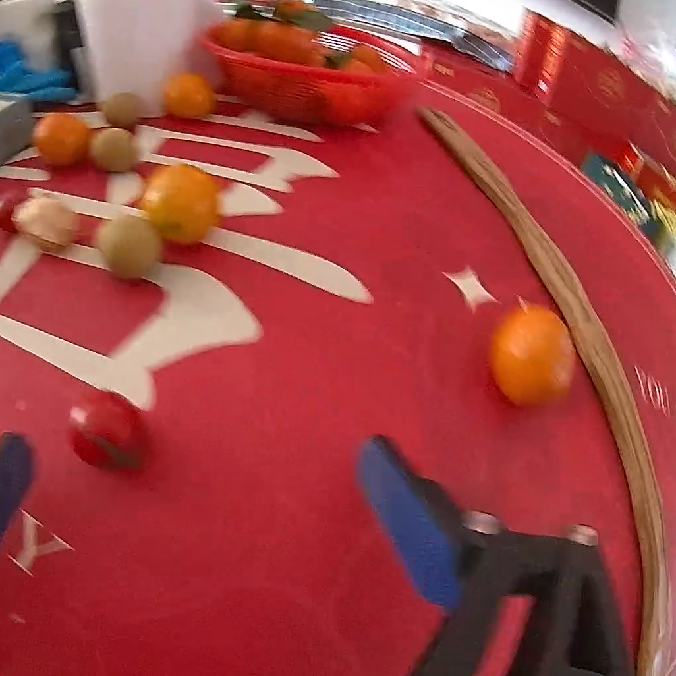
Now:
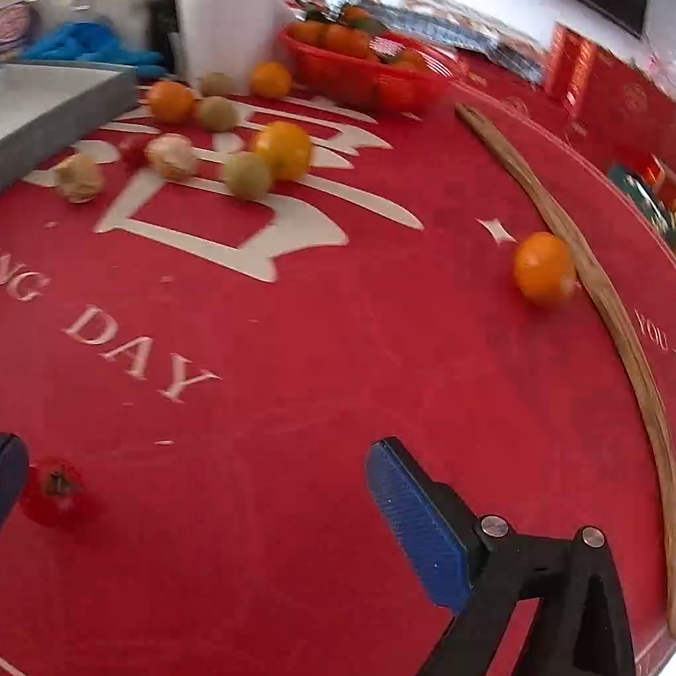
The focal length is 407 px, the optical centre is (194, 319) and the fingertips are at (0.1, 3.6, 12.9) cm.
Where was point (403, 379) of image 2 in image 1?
[315, 544]
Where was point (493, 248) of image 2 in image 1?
[464, 315]
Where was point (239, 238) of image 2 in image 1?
[113, 340]
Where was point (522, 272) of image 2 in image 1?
[503, 366]
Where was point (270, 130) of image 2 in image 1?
[168, 176]
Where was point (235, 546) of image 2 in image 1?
out of view
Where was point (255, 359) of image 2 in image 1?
[117, 523]
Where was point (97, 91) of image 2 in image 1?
out of view
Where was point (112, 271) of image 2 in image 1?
out of view
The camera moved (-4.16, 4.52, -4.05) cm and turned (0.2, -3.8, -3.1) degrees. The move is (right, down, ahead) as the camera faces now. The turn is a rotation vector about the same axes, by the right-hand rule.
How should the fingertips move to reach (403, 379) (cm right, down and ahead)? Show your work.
Match in image 1: (315, 544)
Lens distortion: too large to triangulate
Depth ≈ 13.9 cm
Right of the camera ≈ 7.9 cm
Down from the camera ≈ 2.3 cm
From the fingertips = (right, down, depth) - fingertips = (7.9, 2.3, 13.9) - (0.1, 3.6, 12.9) = (7.8, -1.3, 1.0) cm
Between the fingers? no
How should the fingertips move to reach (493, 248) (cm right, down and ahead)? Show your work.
Match in image 1: (464, 315)
Lens distortion: too large to triangulate
Depth ≈ 18.0 cm
Right of the camera ≈ 16.7 cm
Down from the camera ≈ -4.0 cm
From the fingertips = (right, down, depth) - fingertips = (16.7, -4.0, 18.0) - (0.1, 3.6, 12.9) = (16.6, -7.6, 5.1) cm
Between the fingers? no
